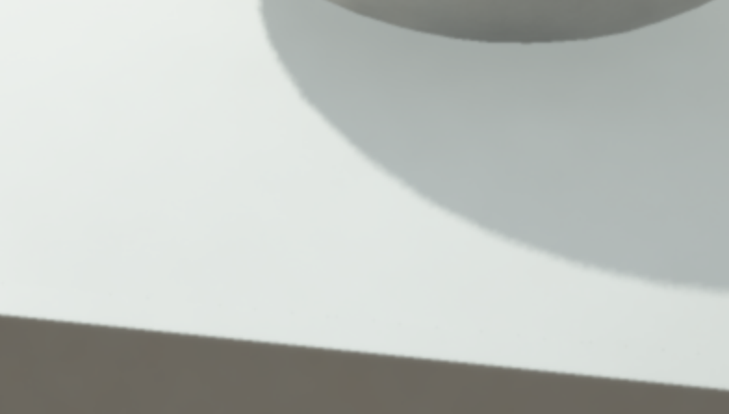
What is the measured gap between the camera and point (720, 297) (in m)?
0.229

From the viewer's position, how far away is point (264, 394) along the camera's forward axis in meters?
0.221

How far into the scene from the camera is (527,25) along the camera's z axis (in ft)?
0.835

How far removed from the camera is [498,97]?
27.3cm
